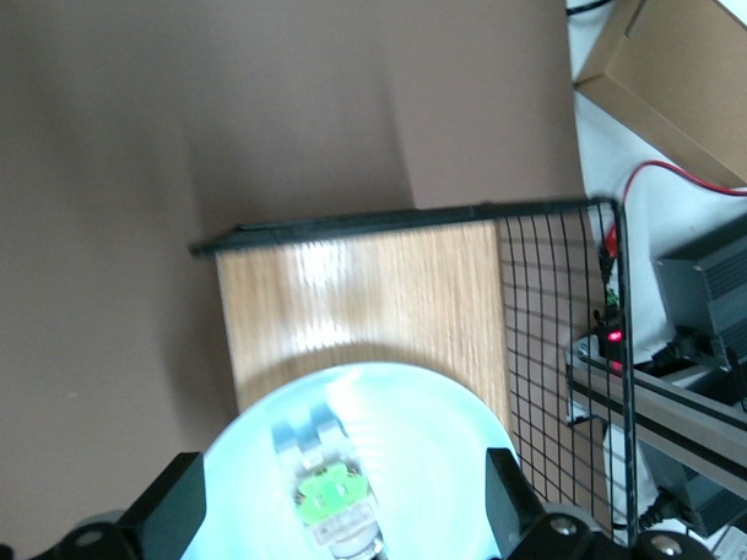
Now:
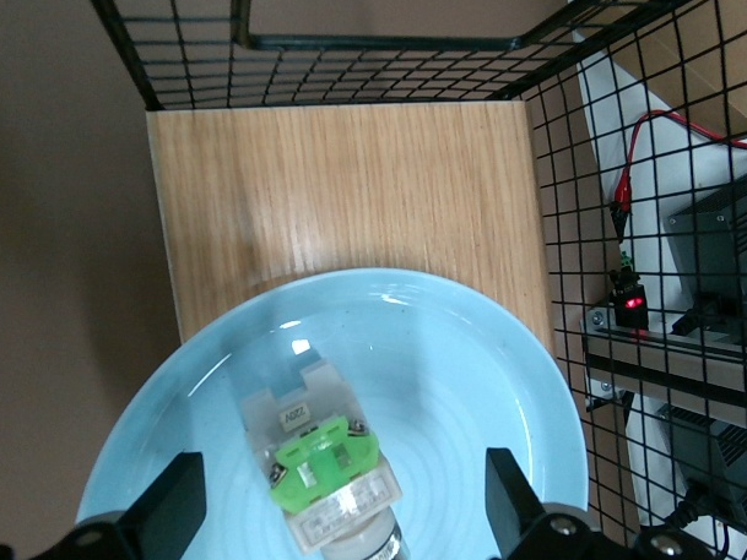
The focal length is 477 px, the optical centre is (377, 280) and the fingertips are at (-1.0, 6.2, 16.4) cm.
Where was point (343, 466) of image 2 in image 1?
[342, 496]
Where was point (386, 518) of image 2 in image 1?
[371, 530]
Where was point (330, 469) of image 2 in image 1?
[334, 498]
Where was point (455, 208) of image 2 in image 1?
[435, 306]
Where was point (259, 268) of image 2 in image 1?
[292, 355]
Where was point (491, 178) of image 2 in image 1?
[464, 282]
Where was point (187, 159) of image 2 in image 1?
[243, 282]
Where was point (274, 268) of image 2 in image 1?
[302, 354]
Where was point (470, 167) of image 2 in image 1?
[448, 275]
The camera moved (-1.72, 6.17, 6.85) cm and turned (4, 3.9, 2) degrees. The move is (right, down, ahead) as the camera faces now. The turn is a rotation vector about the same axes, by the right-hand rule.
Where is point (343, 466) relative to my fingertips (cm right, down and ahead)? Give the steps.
In image 1: (342, 496)
Lens distortion: small
With the camera's turn undone = (342, 496) rotated by (-4, -3.9, -2) degrees = (316, 541)
Parallax in y = 541 − 466 = 75 px
Pixels from centre = 541 − 280 = 261 px
Depth = (focal length × move down − pixels from centre × move ahead) / parallax = (477 × 6.17 − 261 × 6.85) / 75 = (2943.09 − 1787.85) / 75 = 1155.24 / 75 = 15.4 cm
Right of the camera = (x − centre x) × depth / focal length = (343 − 377) × 15.4 / 477 = -1.1 cm
Down from the camera = (y − centre y) × depth / focal length = (466 − 280) × 15.4 / 477 = 6.0 cm
From the fingertips = (right, down, depth) − fingertips = (-1.1, 6.0, 15.4) − (-1.0, 6.2, 16.4) = (-0.1, -0.2, -1.0) cm
Is that point where the fingertips would close? yes
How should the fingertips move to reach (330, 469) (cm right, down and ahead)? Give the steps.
In image 1: (334, 498)
Lens distortion: small
With the camera's turn undone = (334, 498) rotated by (-4, -3.9, -2) degrees = (307, 544)
Parallax in y = 544 − 469 = 75 px
Pixels from centre = 544 − 280 = 264 px
Depth = (focal length × move down − pixels from centre × move ahead) / parallax = (477 × 6.17 − 264 × 6.85) / 75 = (2943.09 − 1808.4) / 75 = 1134.69 / 75 = 15.1 cm
Right of the camera = (x − centre x) × depth / focal length = (330 − 377) × 15.1 / 477 = -1.5 cm
Down from the camera = (y − centre y) × depth / focal length = (469 − 280) × 15.1 / 477 = 6.0 cm
From the fingertips = (right, down, depth) − fingertips = (-1.5, 6.0, 15.1) − (-1.0, 6.2, 16.4) = (-0.5, -0.2, -1.3) cm
Is that point where the fingertips would close? yes
